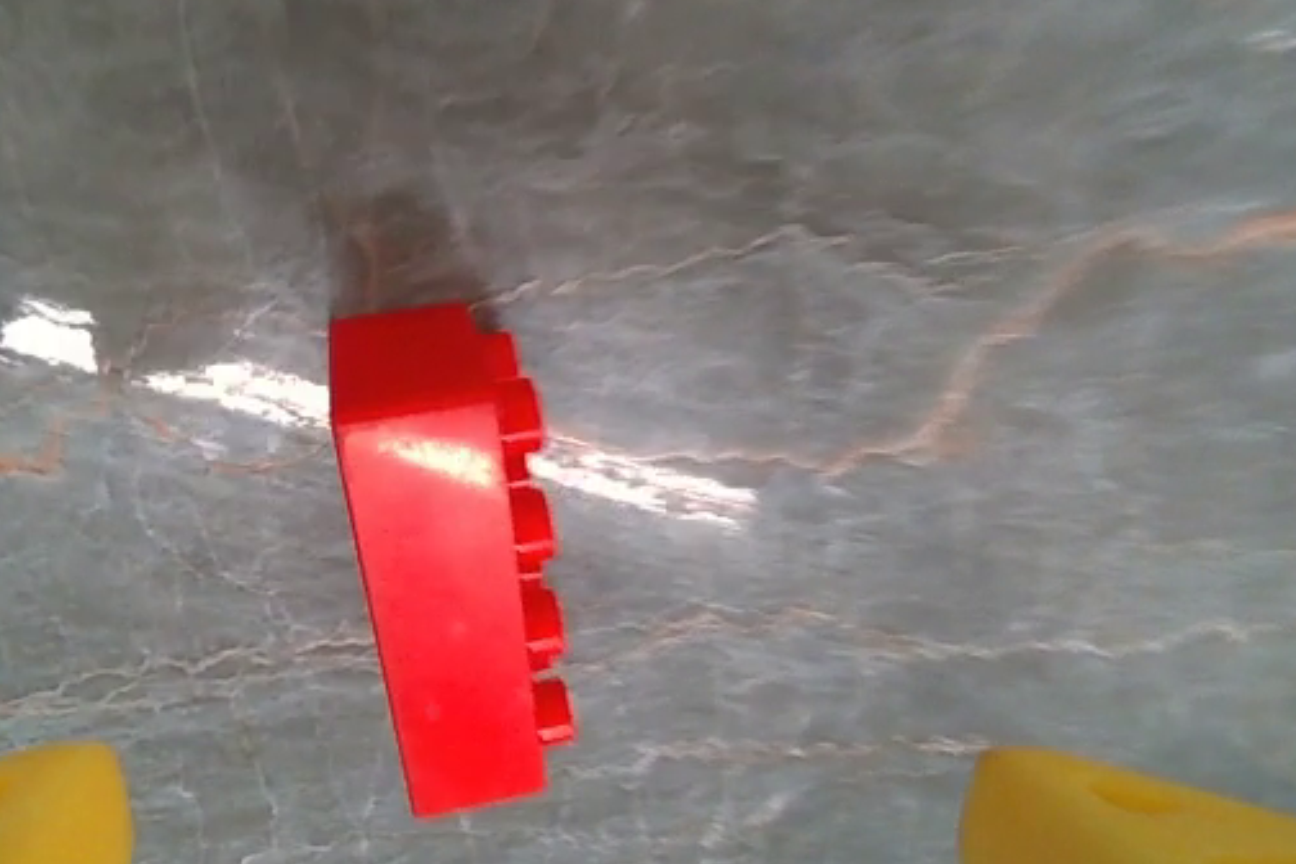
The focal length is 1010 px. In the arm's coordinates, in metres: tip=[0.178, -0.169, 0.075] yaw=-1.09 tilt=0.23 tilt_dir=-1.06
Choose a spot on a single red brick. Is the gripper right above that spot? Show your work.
Single red brick: at (446, 556)
Where the gripper would land: (479, 583)
Offset right in the picture ≈ -0.003 m
Offset up in the picture ≈ 0.005 m
Picture right, in the arm's axes = (cos(yaw), sin(yaw)) = (cos(-1.09), sin(-1.09)) = (0.462, -0.887)
Picture up, in the arm's axes = (-sin(yaw), cos(yaw)) = (0.887, 0.462)
Move = offset right × picture right + offset up × picture up = -0.003 × (0.462, -0.887) + 0.005 × (0.887, 0.462) = (0.003, 0.005) m
New position = tip + move = (0.178, -0.169) + (0.003, 0.005) = (0.181, -0.164) m
Distance to move = √(0.003² + 0.005²) = 0.006 m
Lined up (within 0.02 m)? 0.006 < 0.02, so yes
